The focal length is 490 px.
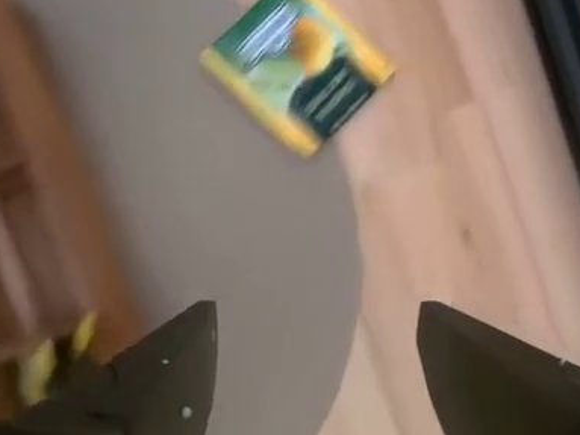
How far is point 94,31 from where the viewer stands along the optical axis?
25.4 cm

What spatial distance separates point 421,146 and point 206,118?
112 millimetres

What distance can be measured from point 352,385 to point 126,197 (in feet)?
0.509

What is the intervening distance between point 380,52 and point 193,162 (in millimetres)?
112

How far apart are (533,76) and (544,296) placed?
114 millimetres

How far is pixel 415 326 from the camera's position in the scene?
0.850 ft

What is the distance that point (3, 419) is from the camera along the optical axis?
225mm

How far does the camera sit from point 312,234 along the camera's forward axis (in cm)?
25.7

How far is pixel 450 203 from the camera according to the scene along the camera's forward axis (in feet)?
0.848

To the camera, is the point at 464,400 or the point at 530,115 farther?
the point at 530,115

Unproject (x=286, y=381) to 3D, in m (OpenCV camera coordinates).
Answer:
(-0.002, 0.087, 0.259)

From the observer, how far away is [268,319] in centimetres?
25.8

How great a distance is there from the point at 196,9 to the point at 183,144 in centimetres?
6.9

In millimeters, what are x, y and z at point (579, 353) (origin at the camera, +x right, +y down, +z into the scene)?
(154, 72, 260)

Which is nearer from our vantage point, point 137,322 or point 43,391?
point 43,391

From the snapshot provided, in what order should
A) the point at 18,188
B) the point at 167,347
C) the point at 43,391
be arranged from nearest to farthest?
the point at 167,347
the point at 43,391
the point at 18,188

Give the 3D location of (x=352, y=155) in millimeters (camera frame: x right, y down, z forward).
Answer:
(32, -32, 257)

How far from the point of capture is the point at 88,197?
0.243 meters

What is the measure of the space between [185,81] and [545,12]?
0.182m

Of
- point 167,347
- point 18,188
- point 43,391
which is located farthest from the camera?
point 18,188

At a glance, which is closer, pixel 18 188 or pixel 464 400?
pixel 464 400

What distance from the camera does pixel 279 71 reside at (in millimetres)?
250

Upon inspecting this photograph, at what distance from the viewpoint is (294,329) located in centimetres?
25.8
